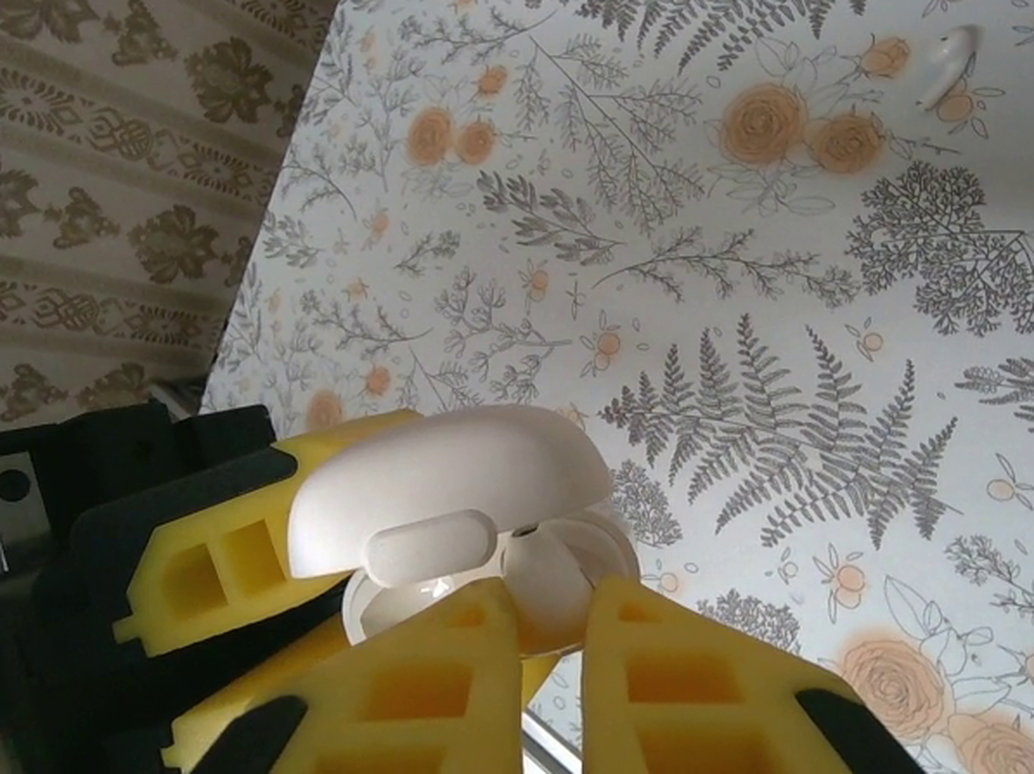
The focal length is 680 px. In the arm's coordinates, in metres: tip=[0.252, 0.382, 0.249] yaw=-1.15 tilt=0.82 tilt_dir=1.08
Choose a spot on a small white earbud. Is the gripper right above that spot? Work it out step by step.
Small white earbud: at (567, 570)
Where the gripper would land: (846, 520)
Gap right in the picture ≈ 0.006 m, ignoring height (the point only appears left of the landing spot because of the viewpoint)
Gap up in the picture ≈ 0.006 m, ignoring height (the point only appears below the landing spot because of the viewpoint)
Picture right, in the arm's axes = (cos(yaw), sin(yaw)) = (cos(-1.15), sin(-1.15)) = (0.408, -0.913)
Picture up, in the arm's axes = (-sin(yaw), cos(yaw)) = (0.913, 0.408)
Move = gap right · picture right + gap up · picture up = 0.006 · (0.408, -0.913) + 0.006 · (0.913, 0.408) = (0.008, -0.003) m
New position = tip + move = (0.252, 0.382) + (0.008, -0.003) = (0.260, 0.379) m
Distance to move = √(0.008² + (-0.003)²) = 0.009 m
Lined up (within 0.02 m)? 0.009 < 0.02, so yes
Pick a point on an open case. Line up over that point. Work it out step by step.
Open case: at (449, 515)
Where the gripper would land: (846, 520)
Gap right in the picture ≈ -0.002 m
Gap up in the picture ≈ 0.014 m
Picture right, in the arm's axes = (cos(yaw), sin(yaw)) = (cos(-1.15), sin(-1.15)) = (0.408, -0.913)
Picture up, in the arm's axes = (-sin(yaw), cos(yaw)) = (0.913, 0.408)
Move = gap right · picture right + gap up · picture up = -0.002 · (0.408, -0.913) + 0.014 · (0.913, 0.408) = (0.012, 0.008) m
New position = tip + move = (0.252, 0.382) + (0.012, 0.008) = (0.264, 0.390) m
Distance to move = √(0.012² + 0.008²) = 0.014 m
Lined up before moving (within 0.02 m)? 0.014 < 0.02, so yes
